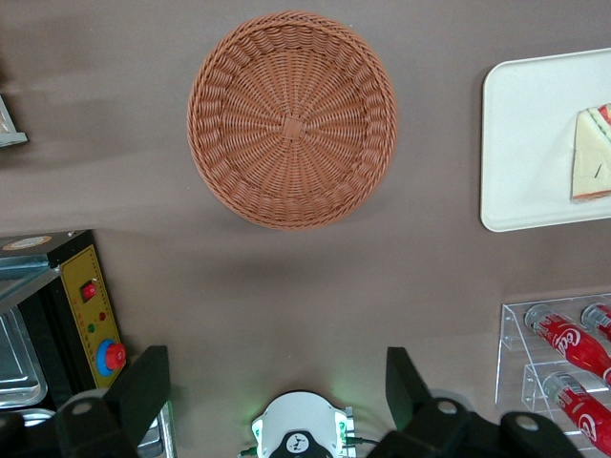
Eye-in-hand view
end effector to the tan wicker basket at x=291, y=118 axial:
0.420 metres
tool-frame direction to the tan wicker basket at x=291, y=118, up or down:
up
